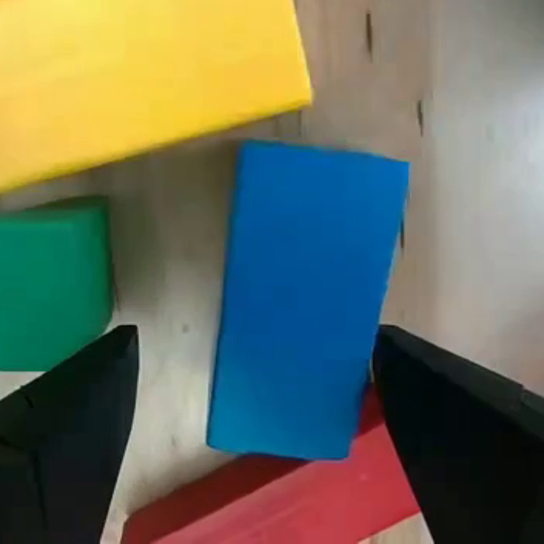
[request] A tight bounding box around the yellow block located at (108, 73) must grow to also include the blue block located at (304, 299). Which side edge has to be pushed outward, the left or right one?
[reply] right
[request] Suppose the yellow block located at (108, 73) slid a tiny bit left within the picture. Would its on-screen distance from the blue block located at (304, 299) grow?
[reply] yes
